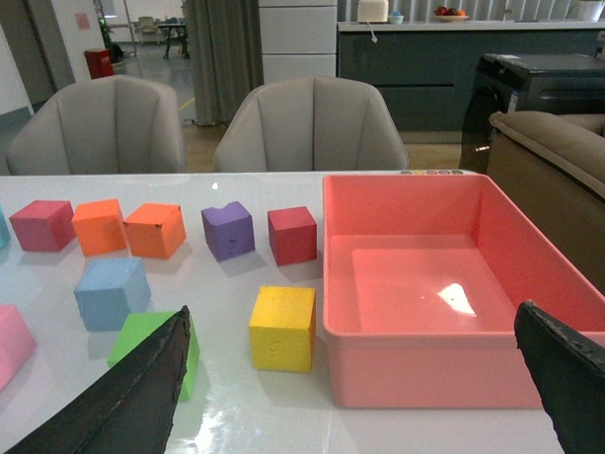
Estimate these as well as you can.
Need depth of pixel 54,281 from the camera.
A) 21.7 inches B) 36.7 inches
A)

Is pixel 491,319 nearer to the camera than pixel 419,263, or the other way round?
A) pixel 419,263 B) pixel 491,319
B)

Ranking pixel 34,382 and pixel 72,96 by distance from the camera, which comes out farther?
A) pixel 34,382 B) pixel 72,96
B)

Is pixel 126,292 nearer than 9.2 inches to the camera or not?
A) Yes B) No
B)

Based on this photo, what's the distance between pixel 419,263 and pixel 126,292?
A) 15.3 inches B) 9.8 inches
A)

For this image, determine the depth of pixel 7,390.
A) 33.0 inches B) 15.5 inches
B)

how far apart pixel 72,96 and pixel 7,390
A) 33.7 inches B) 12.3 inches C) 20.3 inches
A)

